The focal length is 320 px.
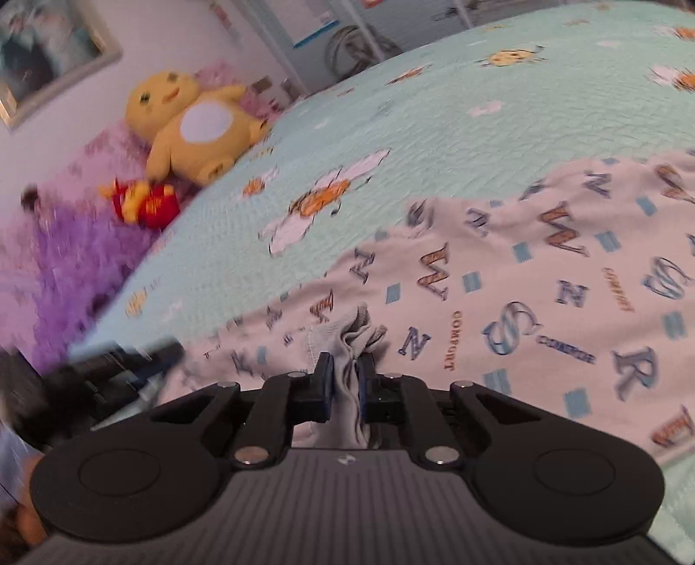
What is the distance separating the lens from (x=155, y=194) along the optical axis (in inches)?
38.16

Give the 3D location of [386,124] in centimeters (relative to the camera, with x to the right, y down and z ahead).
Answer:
(5.8, -25.2, 46.2)

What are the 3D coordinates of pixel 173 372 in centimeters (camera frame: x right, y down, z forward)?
(-16.0, 7.9, 25.5)

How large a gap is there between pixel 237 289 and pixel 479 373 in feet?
0.90

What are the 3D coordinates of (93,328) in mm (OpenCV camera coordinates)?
(-660, 113, 634)

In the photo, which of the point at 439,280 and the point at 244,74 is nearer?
the point at 439,280

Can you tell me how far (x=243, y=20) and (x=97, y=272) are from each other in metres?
2.17

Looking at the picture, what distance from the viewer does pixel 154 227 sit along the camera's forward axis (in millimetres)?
939

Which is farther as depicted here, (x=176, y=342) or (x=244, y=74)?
(x=244, y=74)

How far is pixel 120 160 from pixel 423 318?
138.0 centimetres

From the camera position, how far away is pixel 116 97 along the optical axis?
1.02 meters

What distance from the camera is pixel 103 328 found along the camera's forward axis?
0.60m

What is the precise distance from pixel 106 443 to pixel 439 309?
0.510 ft

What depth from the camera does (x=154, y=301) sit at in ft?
1.62

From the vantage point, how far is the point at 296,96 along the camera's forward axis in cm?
188.4

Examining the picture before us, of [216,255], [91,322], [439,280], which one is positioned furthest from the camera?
[91,322]

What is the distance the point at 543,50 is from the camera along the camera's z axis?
15.72 inches

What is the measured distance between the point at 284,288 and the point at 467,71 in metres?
0.52

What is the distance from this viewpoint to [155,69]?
1.20 meters

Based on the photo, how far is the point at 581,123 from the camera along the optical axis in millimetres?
213

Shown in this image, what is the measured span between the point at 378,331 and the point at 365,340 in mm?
11

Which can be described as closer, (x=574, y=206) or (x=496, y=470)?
(x=496, y=470)

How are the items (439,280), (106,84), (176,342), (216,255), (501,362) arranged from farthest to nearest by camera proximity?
(106,84)
(216,255)
(176,342)
(439,280)
(501,362)
